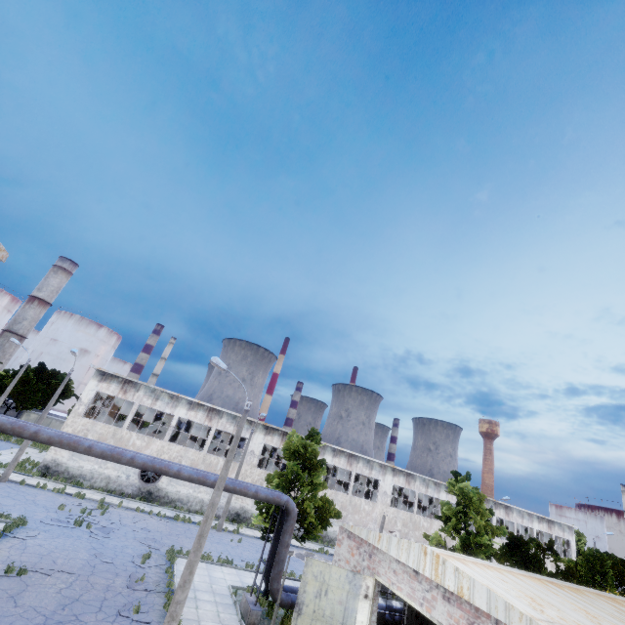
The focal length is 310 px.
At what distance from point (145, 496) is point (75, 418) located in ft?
32.6

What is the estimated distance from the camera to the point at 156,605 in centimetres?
1374

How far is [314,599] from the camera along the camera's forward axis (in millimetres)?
11828

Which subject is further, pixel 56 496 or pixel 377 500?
pixel 377 500

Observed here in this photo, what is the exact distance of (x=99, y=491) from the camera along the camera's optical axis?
92.3 ft

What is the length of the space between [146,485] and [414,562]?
2808 centimetres

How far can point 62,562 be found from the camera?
14.9 meters

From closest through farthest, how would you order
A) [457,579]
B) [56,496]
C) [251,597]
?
[457,579] < [251,597] < [56,496]

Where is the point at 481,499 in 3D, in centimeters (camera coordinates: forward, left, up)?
(2386, -1294, -1428)

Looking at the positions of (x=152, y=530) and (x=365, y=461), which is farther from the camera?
(x=365, y=461)

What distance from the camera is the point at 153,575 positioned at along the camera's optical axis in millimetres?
16312

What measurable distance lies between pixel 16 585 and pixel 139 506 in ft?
56.9

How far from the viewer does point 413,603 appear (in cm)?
1038

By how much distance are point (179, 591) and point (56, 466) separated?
24853mm

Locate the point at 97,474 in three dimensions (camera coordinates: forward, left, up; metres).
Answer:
(29.02, 19.99, -15.01)

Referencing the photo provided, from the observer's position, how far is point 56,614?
37.1 feet

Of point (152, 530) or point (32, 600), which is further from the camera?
point (152, 530)

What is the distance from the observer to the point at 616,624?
29.8ft

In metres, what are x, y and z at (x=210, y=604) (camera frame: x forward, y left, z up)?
(15.16, 4.95, -14.19)

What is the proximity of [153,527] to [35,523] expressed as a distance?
25.7 ft

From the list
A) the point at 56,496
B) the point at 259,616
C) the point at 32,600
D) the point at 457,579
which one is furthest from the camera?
the point at 56,496

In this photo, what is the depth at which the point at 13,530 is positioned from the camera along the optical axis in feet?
53.9

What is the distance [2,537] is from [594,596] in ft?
85.8
